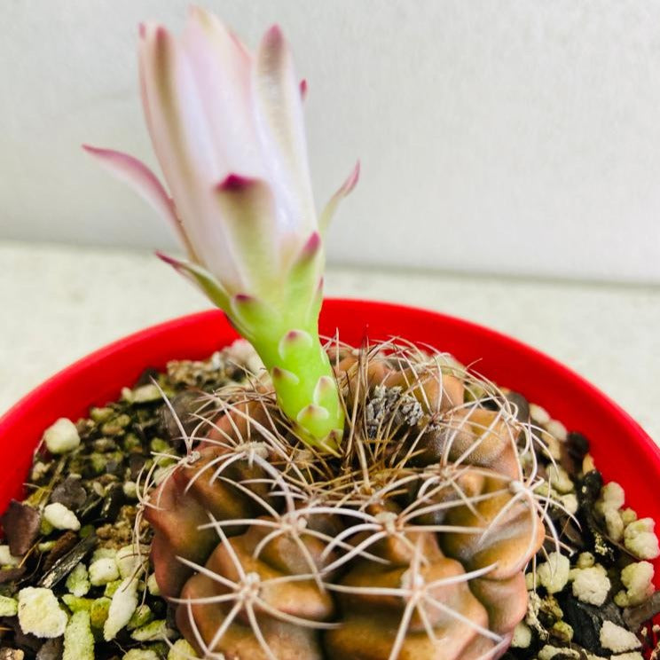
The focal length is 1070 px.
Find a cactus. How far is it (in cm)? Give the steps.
Location: (326, 424)
Opposite edges: (157, 25), (405, 659)
Size in pixels = √((405 − 157)² + (659 − 25)²) = 681 px
Real size ≈ 9.6 cm
Distance = focal length × real size / size in pixels = 1070 × 9.6 / 681 = 15.1 cm
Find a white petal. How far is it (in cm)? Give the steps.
Location: (283, 134)
Opposite edges: (269, 31), (301, 242)
Size in pixels = √((301 − 269)² + (242 − 31)²) = 213 px
Real size ≈ 2.7 cm
Distance = focal length × real size / size in pixels = 1070 × 2.7 / 213 = 13.6 cm
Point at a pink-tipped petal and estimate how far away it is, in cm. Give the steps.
Location: (184, 149)
Opposite edges: (150, 24), (230, 287)
Size in pixels = √((230 − 150)² + (287 − 24)²) = 275 px
Real size ≈ 3.3 cm
Distance = focal length × real size / size in pixels = 1070 × 3.3 / 275 = 12.8 cm
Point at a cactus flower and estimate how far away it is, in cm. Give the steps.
Location: (241, 200)
Opposite edges: (192, 11), (323, 444)
Size in pixels = √((323 − 192)² + (444 − 11)²) = 452 px
Real size ≈ 5.7 cm
Distance = focal length × real size / size in pixels = 1070 × 5.7 / 452 = 13.5 cm
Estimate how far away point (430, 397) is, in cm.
17.5
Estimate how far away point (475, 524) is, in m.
0.153
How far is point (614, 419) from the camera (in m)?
0.211
